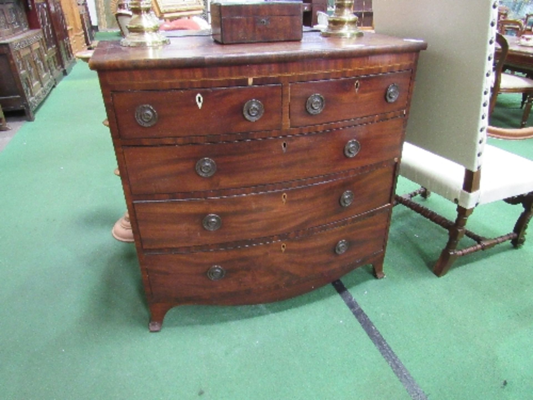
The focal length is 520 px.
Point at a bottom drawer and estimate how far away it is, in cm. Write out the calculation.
Position in the image: (266, 266)
Edges: (151, 289), (384, 240)
Span in pixels = sqrt((384 - 151)**2 + (289 - 240)**2) = 238 px
Real span ~ 79.5 cm
Depth = focal length * real span / span in pixels = 520 * 79.5 / 238 = 173.7 cm
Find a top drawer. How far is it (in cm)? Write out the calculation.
Position in the image: (198, 112)
Edges: (117, 115), (279, 107)
Span in pixels = sqrt((279 - 117)**2 + (115 - 107)**2) = 162 px
Real span ~ 43.9 cm
Depth = focal length * real span / span in pixels = 520 * 43.9 / 162 = 140.9 cm
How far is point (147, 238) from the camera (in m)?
1.571
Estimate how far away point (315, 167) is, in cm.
157.4
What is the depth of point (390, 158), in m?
1.715
